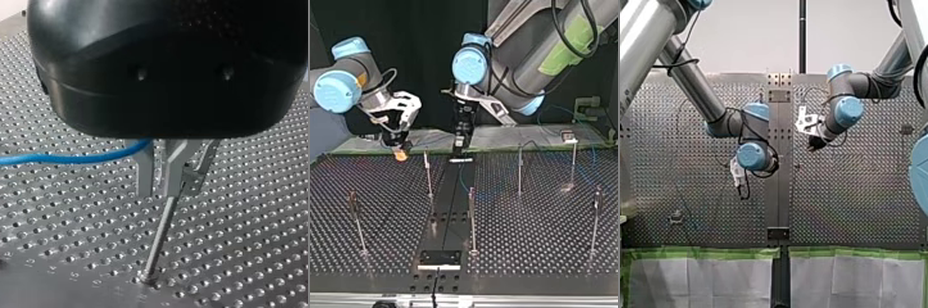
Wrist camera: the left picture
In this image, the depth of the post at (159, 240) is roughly 31.9 cm.
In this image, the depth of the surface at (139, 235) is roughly 38.4 cm.
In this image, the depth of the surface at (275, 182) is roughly 51.3 cm.
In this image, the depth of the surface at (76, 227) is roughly 37.2 cm.
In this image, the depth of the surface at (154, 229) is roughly 39.5 cm.
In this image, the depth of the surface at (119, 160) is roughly 47.8 cm.
